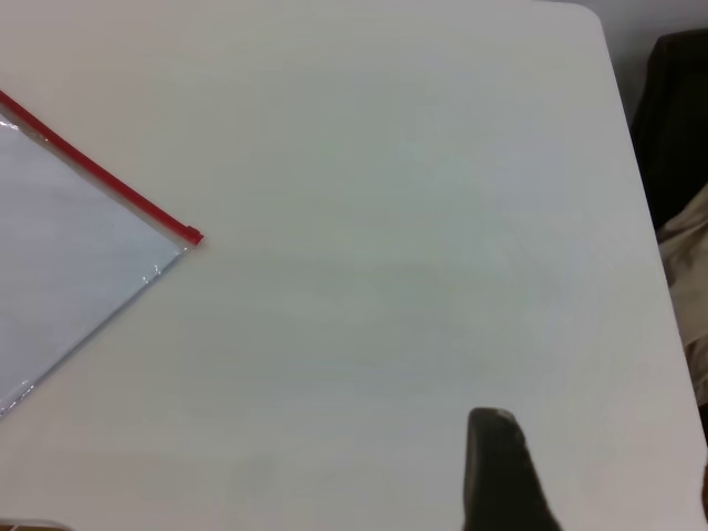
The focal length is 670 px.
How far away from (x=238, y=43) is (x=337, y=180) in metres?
0.194

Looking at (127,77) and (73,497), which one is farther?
(127,77)

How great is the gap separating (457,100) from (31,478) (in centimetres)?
48.3

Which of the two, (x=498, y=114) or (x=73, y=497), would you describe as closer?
(x=73, y=497)

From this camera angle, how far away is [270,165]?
23.43 inches

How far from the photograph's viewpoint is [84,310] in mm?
514

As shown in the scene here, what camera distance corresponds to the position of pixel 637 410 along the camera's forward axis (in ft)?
1.634

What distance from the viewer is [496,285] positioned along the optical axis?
1.800 feet

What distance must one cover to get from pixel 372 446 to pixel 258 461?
0.081m

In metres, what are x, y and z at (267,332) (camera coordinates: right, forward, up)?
(-0.062, 0.517, -0.047)

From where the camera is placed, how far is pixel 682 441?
48.8 centimetres

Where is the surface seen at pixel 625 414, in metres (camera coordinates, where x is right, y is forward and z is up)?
(0.203, 0.497, -0.105)

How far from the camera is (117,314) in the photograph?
0.517m

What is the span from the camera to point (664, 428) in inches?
19.39

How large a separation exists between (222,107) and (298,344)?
0.248m

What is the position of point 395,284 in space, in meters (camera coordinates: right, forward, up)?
(0.039, 0.545, -0.011)

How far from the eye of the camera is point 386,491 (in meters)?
0.465

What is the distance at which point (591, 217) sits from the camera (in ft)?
1.936

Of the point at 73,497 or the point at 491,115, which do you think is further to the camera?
the point at 491,115

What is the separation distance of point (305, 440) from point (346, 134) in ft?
0.938

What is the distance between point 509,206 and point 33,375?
404 mm
